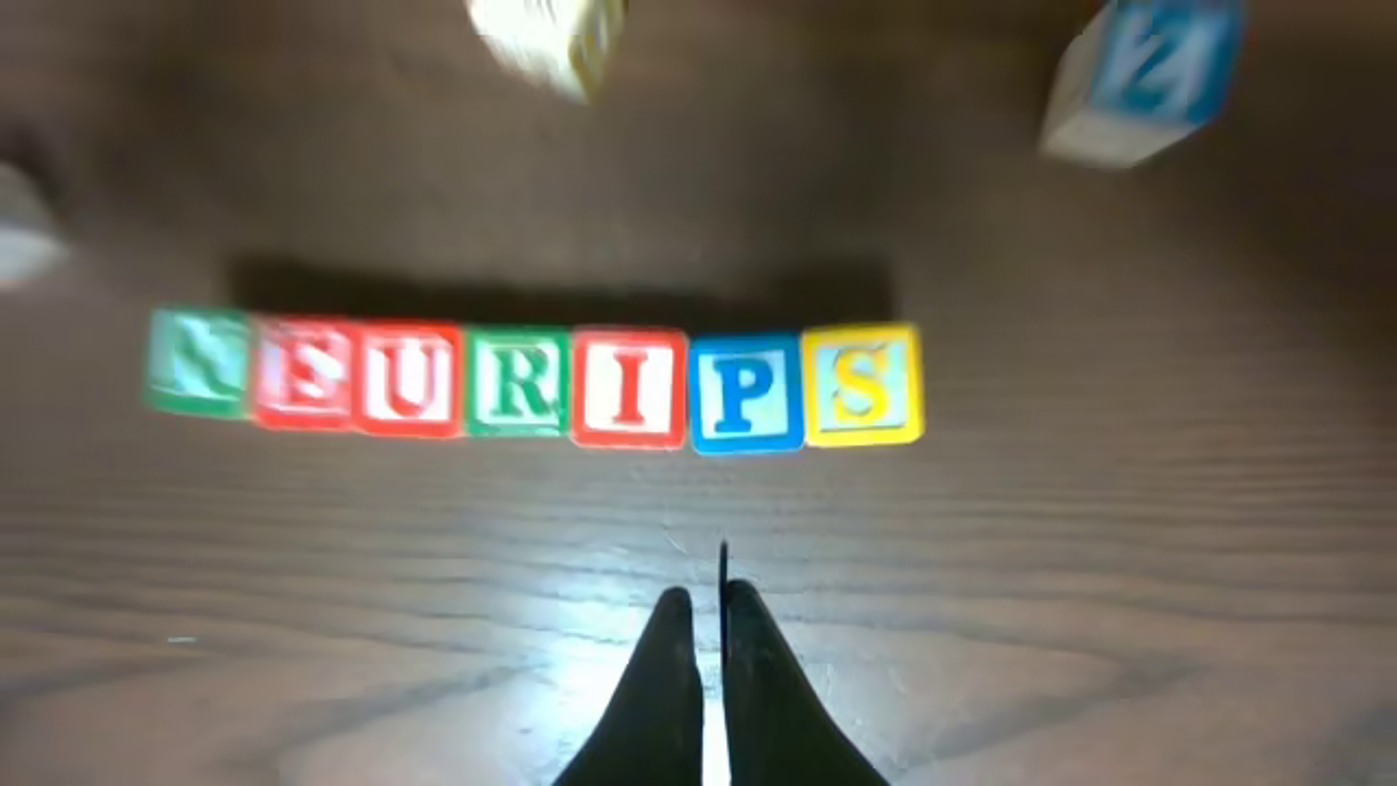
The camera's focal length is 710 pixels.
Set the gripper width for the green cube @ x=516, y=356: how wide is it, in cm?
2.8 centimeters or so.
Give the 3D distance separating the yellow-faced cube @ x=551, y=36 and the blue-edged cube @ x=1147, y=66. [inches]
roughly 6.0 inches
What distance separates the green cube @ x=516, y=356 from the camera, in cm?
18.9 centimeters or so.
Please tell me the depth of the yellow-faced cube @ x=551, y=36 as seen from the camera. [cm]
I'd say 18.7 centimeters.
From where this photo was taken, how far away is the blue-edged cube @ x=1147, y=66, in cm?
Somewhere near 17.6 centimeters.
